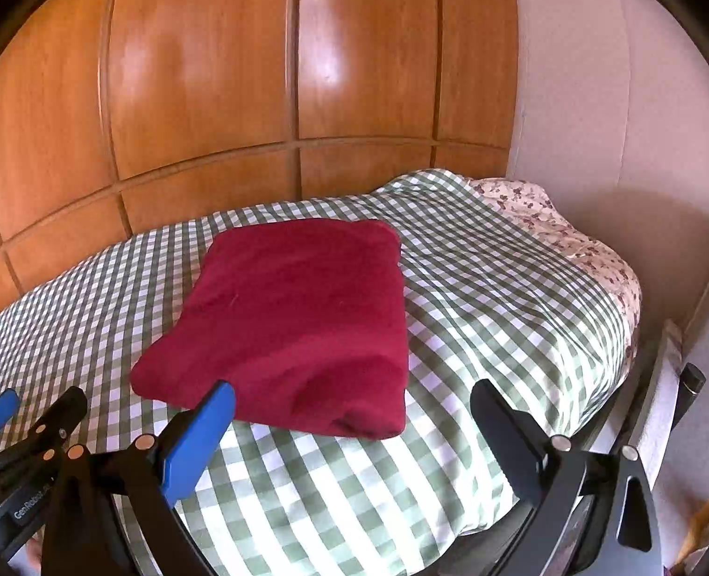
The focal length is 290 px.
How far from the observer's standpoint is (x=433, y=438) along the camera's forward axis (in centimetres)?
16.8

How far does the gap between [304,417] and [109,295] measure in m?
0.339

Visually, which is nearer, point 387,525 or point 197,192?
point 387,525

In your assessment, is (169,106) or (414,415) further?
(169,106)

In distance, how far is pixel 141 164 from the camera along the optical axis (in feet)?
1.223

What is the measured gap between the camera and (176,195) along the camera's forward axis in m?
0.439

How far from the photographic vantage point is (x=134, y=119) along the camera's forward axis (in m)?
0.326

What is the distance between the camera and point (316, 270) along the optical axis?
239 millimetres

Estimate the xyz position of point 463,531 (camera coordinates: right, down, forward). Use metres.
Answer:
(0.079, 0.170, 0.135)

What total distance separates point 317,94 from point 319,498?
60.1 cm

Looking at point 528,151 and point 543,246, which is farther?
point 528,151

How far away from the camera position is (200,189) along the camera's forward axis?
45.7 cm

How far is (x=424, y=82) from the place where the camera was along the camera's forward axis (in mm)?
539

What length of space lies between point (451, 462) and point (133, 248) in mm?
523

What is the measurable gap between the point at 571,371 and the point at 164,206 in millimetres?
654

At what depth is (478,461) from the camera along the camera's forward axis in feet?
0.520

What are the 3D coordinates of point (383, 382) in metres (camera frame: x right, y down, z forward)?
(0.017, 0.055, 0.159)

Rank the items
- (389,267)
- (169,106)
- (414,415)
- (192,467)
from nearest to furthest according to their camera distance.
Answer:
(192,467)
(414,415)
(389,267)
(169,106)

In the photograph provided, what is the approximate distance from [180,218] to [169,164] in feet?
0.358

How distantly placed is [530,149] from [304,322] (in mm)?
936

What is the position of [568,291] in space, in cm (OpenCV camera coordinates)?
(28.9, 0.1, 30.7)

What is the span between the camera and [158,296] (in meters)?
0.280

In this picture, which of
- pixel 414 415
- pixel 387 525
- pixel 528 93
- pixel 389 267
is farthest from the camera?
pixel 528 93
